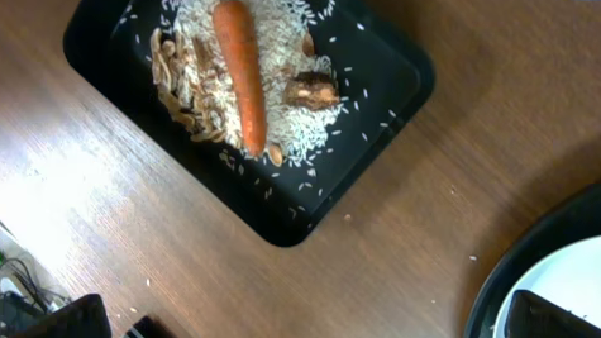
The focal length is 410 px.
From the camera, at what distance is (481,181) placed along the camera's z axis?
319mm

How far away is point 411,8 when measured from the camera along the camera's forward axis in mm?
312

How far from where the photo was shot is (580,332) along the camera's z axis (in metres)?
0.071

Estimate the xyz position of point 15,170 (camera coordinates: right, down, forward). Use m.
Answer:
(-0.305, 0.001, 0.446)

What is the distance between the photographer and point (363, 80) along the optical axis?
32.9cm

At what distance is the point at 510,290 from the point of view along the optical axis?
1.010 ft

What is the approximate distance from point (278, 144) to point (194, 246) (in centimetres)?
13.6

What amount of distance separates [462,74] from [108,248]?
0.378m

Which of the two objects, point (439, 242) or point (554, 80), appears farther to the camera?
point (439, 242)

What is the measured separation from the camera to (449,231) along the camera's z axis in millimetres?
332

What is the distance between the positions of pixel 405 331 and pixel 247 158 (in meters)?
0.205

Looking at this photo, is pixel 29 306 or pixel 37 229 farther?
pixel 29 306

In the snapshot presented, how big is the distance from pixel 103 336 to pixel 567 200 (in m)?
0.312

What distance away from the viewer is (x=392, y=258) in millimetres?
349

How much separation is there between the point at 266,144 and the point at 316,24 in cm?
10.7

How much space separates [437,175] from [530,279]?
0.344 ft

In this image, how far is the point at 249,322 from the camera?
39.8cm

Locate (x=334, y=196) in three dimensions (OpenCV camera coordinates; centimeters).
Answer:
(3.0, 2.4, 35.0)

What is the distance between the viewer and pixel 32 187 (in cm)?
44.4

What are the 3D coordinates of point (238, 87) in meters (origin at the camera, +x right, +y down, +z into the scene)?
(-0.049, -0.065, 0.331)

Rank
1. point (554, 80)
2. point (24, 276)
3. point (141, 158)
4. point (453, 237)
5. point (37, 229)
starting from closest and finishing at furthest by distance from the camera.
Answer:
point (554, 80) < point (453, 237) < point (141, 158) < point (37, 229) < point (24, 276)

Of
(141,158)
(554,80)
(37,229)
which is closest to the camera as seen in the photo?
(554,80)

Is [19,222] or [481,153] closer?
[481,153]
